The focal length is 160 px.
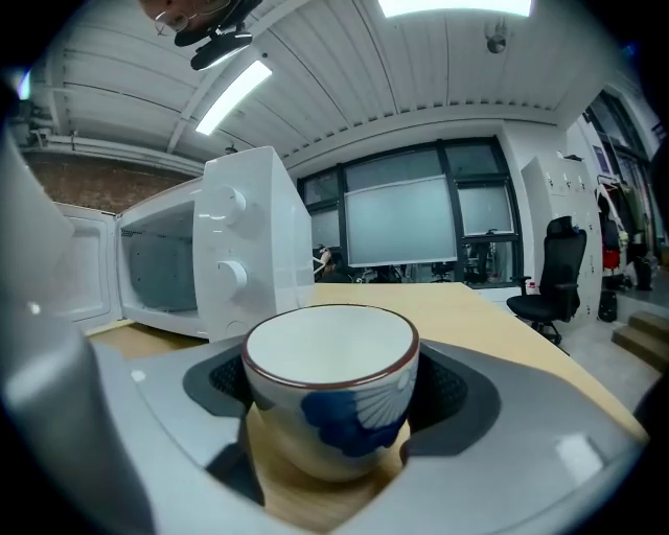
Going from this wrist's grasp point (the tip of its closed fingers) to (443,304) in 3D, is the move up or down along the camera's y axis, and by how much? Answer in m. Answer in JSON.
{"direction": "down", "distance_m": 0.044}

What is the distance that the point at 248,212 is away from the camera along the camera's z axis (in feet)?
0.460

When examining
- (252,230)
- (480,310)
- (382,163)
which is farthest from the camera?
(382,163)

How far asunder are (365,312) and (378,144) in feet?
8.870

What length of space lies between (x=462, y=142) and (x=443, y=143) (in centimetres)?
29.1

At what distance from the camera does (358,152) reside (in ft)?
7.134

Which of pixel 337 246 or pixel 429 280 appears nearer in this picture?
pixel 429 280

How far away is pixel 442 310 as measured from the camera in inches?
11.46

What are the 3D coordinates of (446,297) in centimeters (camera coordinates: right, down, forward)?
(31.0, 9.2, 38.2)

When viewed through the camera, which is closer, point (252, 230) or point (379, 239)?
point (252, 230)

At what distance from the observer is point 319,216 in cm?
278.4

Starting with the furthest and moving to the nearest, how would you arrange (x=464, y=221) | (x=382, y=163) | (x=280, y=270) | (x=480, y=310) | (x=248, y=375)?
(x=382, y=163)
(x=464, y=221)
(x=480, y=310)
(x=280, y=270)
(x=248, y=375)

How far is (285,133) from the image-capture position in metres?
1.942

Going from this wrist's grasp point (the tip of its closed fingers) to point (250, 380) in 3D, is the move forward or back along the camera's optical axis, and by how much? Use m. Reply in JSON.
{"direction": "back", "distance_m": 0.038}

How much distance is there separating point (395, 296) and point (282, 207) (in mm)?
405

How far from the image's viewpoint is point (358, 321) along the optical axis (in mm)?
76

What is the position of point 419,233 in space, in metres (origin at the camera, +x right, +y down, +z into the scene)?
(1.171, -0.429, 2.024)

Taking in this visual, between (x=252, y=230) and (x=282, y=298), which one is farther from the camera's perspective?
(x=282, y=298)

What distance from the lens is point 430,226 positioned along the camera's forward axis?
6.394 feet

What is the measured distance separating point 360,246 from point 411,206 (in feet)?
3.161

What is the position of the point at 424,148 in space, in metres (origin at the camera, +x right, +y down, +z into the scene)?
(1.333, -1.725, 1.858)

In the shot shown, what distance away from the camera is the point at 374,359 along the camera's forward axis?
0.066 m

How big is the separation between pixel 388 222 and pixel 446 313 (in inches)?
84.80

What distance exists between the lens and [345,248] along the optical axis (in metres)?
2.513

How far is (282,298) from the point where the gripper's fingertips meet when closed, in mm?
83

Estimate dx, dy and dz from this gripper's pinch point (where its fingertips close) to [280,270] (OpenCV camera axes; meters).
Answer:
(-0.054, -0.047, 0.062)

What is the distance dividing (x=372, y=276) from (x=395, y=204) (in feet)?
3.743
